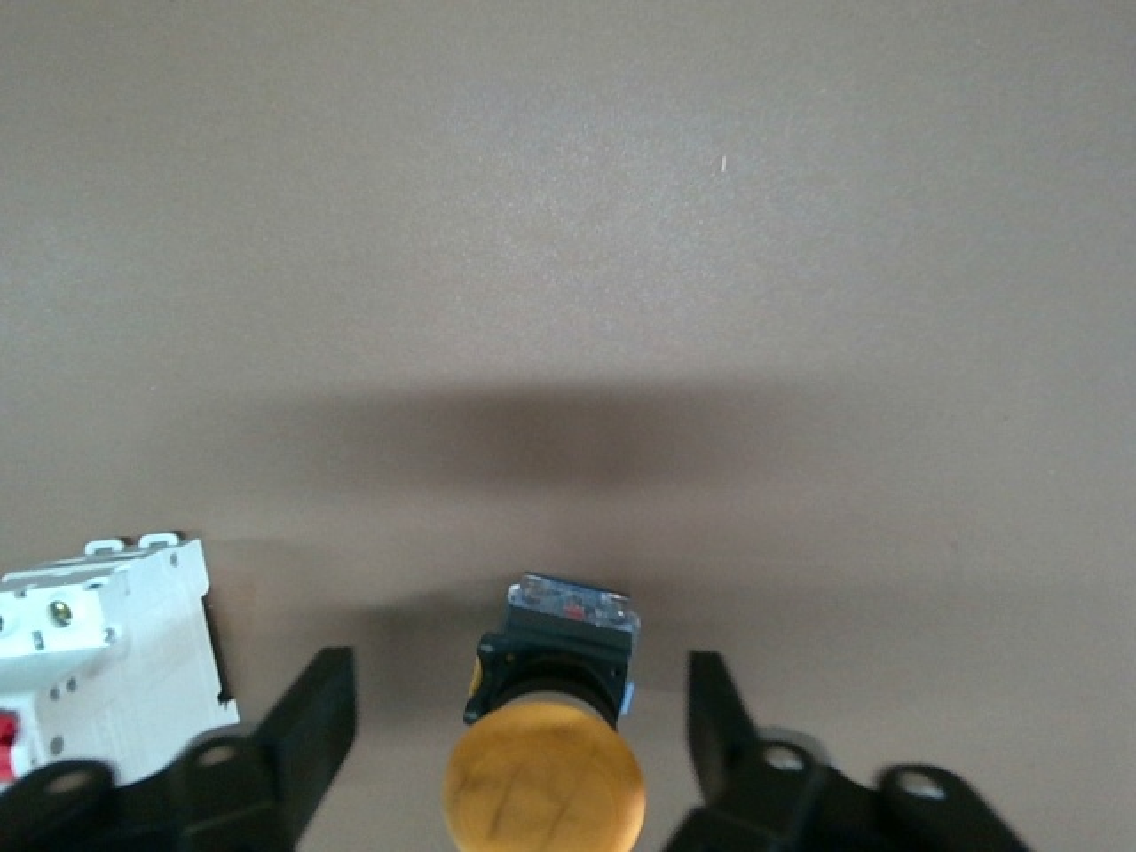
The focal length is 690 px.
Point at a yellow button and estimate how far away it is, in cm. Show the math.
Location: (540, 781)
Opposite edges: (444, 775), (641, 775)
Size in the image = 641 − 444 = 197 px
Real size ≈ 3.7 cm
Depth = focal length × real size / size in the image = 690 × 3.7 / 197 = 13.0 cm
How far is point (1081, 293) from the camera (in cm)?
18.2
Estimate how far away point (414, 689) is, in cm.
20.9
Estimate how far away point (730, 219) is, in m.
0.184
